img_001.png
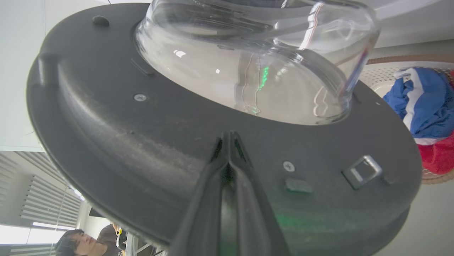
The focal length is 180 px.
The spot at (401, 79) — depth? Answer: ~373 millimetres
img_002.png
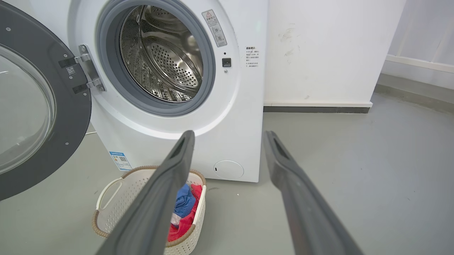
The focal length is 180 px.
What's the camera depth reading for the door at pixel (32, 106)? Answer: ~409 millimetres
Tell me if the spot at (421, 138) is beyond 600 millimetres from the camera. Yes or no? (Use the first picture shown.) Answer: no
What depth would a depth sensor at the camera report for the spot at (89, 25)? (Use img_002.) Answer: ~454 millimetres
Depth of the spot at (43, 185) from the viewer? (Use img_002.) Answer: ~776 millimetres
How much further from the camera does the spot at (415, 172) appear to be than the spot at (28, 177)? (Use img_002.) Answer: ~243 millimetres
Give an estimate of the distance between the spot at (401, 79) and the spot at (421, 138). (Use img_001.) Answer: ~135 millimetres
